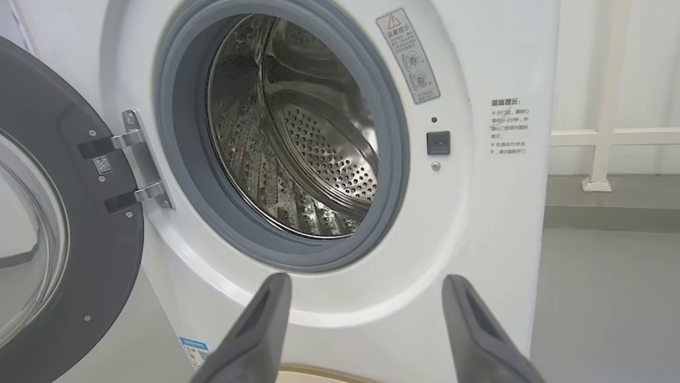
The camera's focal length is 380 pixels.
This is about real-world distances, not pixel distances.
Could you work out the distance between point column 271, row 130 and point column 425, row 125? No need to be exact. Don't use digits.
four hundred seventy-nine millimetres
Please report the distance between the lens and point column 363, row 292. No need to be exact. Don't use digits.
four hundred sixty-six millimetres
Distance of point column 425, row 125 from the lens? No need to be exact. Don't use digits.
three hundred fifty-five millimetres
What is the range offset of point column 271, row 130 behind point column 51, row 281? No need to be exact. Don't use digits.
three hundred twenty-six millimetres
